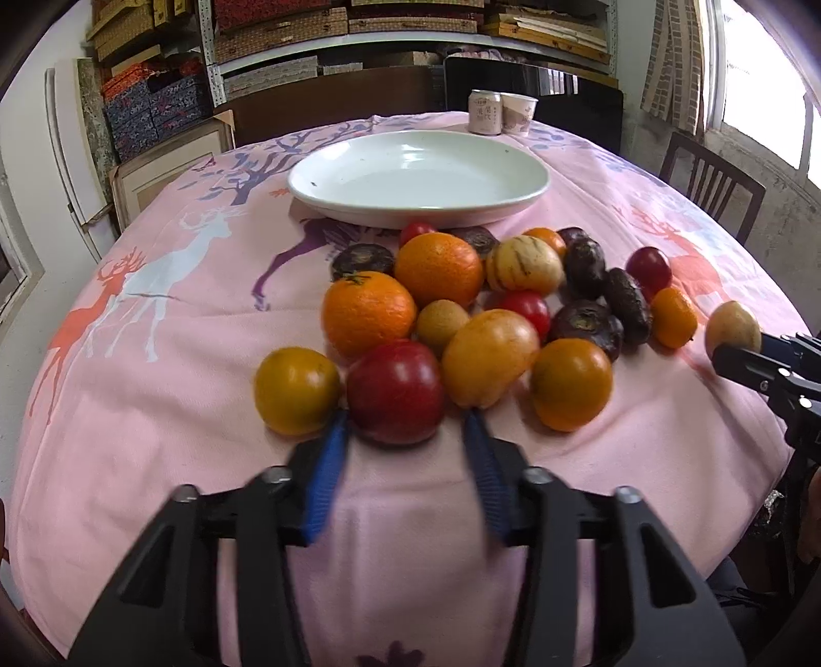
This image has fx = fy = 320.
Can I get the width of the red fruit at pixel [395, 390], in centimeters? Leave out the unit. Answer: 3.6
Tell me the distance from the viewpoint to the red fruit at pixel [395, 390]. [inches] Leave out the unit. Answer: 4.2
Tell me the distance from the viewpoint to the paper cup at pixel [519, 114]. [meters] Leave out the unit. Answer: 0.461
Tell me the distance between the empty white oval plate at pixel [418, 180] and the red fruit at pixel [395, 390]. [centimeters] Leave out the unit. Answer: 26.7
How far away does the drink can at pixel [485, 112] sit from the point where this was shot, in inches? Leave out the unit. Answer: 18.2
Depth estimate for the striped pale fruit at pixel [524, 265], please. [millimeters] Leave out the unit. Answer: 145
